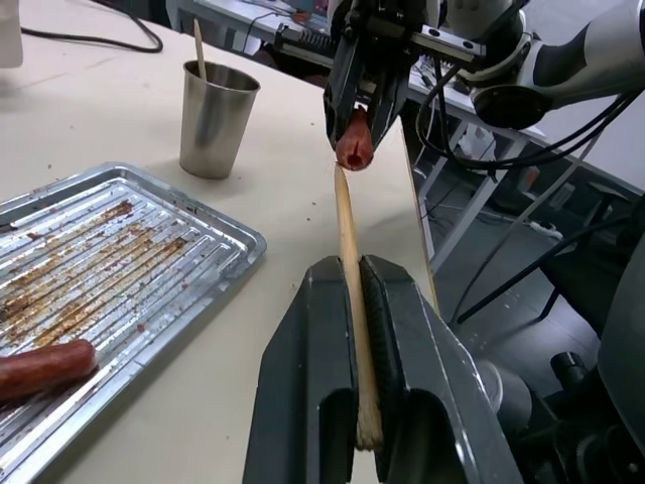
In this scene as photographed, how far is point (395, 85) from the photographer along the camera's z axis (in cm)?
22.3

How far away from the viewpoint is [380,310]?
2.89 inches

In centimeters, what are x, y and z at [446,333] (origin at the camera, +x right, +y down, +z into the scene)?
(2.2, 1.5, 6.9)

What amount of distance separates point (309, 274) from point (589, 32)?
377 millimetres

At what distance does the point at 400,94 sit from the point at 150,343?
192 mm

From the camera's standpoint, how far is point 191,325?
0.211m

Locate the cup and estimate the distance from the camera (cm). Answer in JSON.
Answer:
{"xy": [215, 119], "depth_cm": 33.1}

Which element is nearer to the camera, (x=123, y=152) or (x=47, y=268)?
(x=47, y=268)

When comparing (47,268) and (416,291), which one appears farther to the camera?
(47,268)

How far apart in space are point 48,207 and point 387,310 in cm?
26.5

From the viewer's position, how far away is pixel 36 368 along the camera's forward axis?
0.162 metres

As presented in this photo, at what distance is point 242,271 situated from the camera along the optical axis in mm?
259

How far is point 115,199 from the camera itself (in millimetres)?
285

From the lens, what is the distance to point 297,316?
0.233ft

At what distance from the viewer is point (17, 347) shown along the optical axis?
0.182 metres

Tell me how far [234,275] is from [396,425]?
0.668 feet

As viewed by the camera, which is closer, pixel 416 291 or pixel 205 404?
pixel 416 291

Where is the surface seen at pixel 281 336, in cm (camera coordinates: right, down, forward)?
(-0.7, 1.5, 7.0)
